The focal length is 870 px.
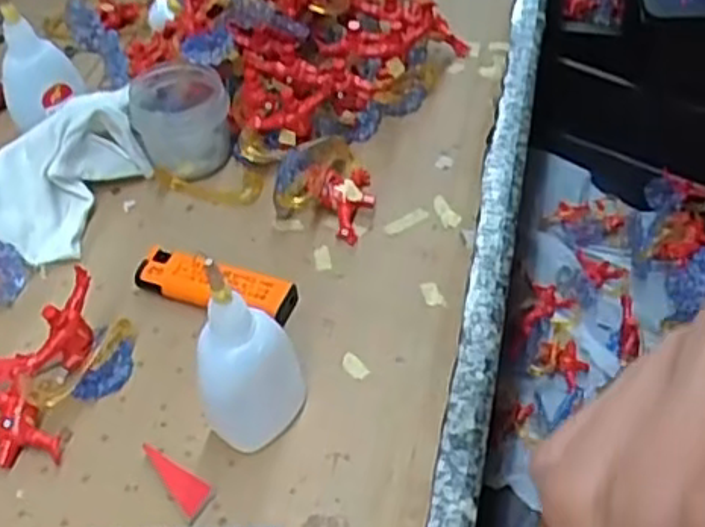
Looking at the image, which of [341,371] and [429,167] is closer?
[341,371]

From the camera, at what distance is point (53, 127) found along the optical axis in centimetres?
47.7

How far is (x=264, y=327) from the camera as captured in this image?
0.342m

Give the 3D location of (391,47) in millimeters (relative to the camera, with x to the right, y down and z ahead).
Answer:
(23, -125, 499)

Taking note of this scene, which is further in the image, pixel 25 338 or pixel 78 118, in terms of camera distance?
pixel 78 118

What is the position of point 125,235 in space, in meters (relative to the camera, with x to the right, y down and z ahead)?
(-0.124, -0.015, 0.468)

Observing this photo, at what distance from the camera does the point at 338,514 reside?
35.0cm

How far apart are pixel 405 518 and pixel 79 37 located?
1.380 ft

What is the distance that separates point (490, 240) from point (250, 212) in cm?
13.0

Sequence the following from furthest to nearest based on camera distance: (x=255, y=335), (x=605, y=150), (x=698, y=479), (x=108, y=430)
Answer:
(x=605, y=150)
(x=108, y=430)
(x=255, y=335)
(x=698, y=479)

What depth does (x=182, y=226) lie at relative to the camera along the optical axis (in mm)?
468

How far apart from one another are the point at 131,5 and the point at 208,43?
15.5 cm

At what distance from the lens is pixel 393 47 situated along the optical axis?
19.68 inches

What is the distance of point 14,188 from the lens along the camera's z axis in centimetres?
47.9

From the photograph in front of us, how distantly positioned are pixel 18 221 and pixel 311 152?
0.165m

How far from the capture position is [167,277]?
1.405 ft

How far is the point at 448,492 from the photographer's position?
365 mm

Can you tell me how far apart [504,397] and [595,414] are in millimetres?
479

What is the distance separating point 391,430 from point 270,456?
53mm

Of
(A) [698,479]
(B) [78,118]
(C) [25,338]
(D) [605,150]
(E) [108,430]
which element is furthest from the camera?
(D) [605,150]

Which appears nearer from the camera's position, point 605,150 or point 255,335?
point 255,335

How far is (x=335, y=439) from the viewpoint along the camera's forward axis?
373 mm

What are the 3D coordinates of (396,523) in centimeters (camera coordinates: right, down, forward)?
(1.7, 10.3, 34.7)
